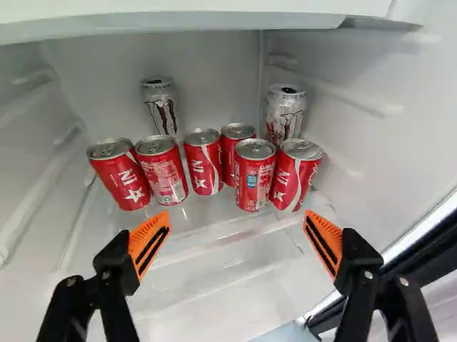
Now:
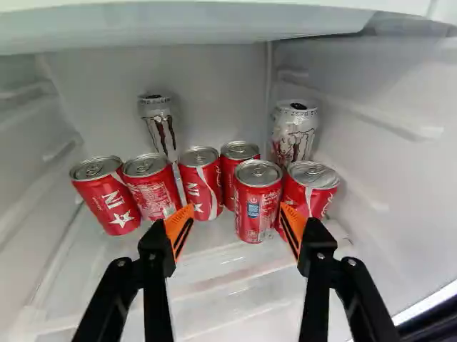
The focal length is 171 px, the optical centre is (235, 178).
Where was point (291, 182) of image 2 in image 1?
[283, 155]
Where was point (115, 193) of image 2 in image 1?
[129, 171]
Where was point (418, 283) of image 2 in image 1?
[385, 233]
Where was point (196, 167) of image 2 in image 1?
[200, 146]
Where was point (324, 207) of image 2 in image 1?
[310, 176]
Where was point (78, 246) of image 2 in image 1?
[92, 223]
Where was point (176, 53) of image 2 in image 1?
[174, 39]
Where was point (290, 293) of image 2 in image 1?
[284, 255]
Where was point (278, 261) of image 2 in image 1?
[273, 226]
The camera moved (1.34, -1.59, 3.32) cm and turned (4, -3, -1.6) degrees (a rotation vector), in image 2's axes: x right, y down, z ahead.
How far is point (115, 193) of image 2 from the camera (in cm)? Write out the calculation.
Same point in image 1: (129, 171)
Lens distortion: small
Without the rotation = (129, 171) rotated by (-4, 3, 1.6) degrees = (141, 180)
Shift in x = 141 - 115 = 26 px
Pixels from centre = 141 - 235 = -94 px
Depth = (focal length * move right - pixels from centre * move ahead) / shift = (171 * 1.34 - (-94) * 3.32) / 26 = (229.14 - (-312.08)) / 26 = 541.22 / 26 = 20.8 cm
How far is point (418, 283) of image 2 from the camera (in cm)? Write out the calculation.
Same point in image 1: (385, 233)
Lens distortion: too large to triangulate
Depth by eye ~ 16.2 cm
